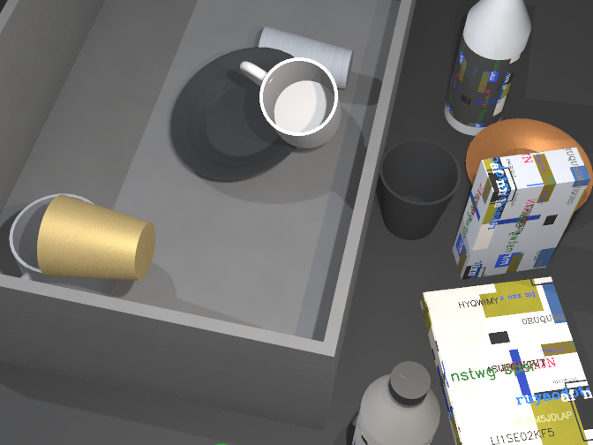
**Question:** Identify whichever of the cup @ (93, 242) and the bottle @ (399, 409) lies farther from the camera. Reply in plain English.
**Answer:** The cup is deeper.

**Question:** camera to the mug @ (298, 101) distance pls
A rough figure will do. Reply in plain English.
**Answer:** Looks like 37 inches.

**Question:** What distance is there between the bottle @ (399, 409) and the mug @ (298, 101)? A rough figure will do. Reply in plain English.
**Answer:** roughly 16 inches

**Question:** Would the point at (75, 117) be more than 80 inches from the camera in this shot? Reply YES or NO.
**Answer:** NO

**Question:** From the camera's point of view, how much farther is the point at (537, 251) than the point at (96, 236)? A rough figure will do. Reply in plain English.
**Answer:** 6 inches behind.

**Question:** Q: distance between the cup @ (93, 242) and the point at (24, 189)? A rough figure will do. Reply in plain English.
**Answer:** I'd say 10 inches.

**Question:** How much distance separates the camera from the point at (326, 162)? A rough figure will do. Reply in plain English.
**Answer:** 40 inches, roughly.

